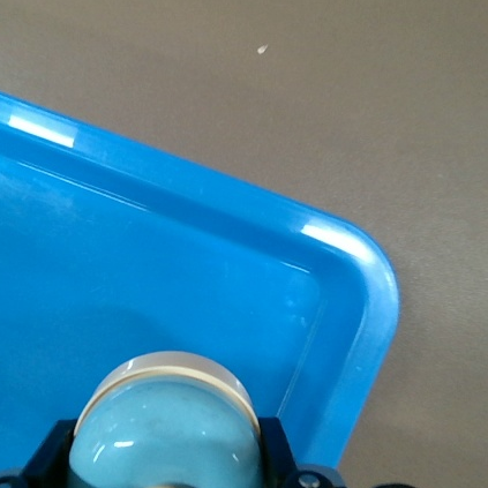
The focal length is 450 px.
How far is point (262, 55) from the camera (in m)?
0.200
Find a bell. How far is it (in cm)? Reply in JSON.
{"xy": [165, 451], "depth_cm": 11.5}
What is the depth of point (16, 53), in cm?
20.8
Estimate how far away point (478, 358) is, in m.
0.203
